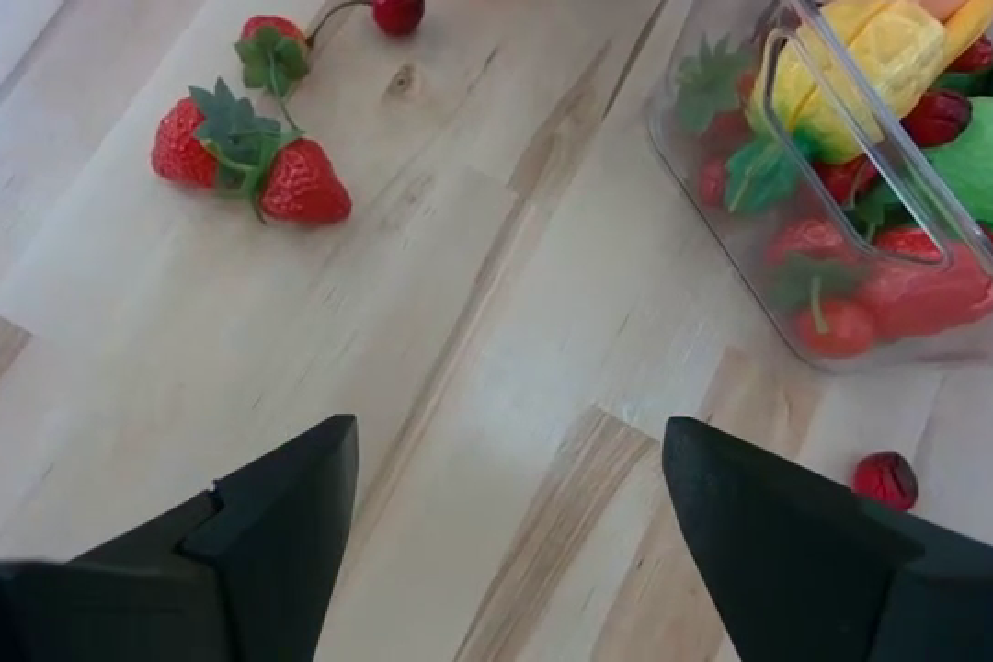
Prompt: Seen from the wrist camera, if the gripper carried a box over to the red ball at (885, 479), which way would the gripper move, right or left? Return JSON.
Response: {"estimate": "right"}

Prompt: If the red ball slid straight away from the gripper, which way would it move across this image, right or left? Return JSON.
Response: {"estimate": "right"}

